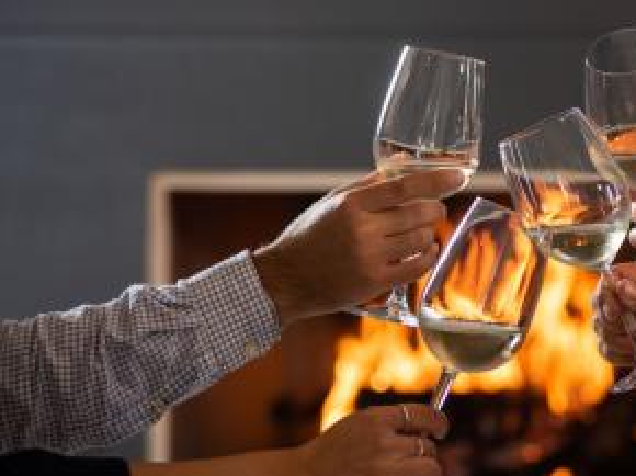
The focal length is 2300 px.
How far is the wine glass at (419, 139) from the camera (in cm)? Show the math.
Edges: (445, 50), (393, 321)
True size ≈ 19.9 cm
Apparent size = √((445 - 393)² + (321 - 50)²) = 276 px
Distance = focal length · true size / apparent size = 2300 · 19.9 / 276 = 165.8 cm
